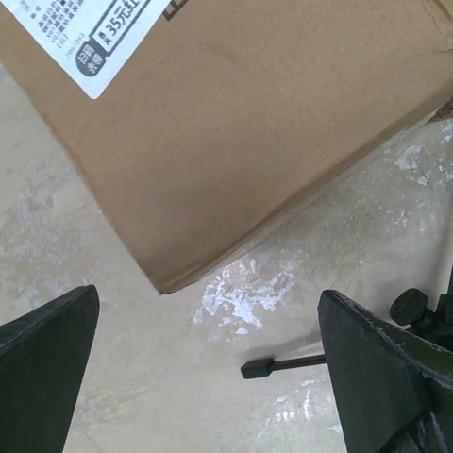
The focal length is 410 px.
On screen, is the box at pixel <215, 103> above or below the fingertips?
above
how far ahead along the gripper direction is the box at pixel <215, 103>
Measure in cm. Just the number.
4.5
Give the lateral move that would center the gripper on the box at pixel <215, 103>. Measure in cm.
0.3 right
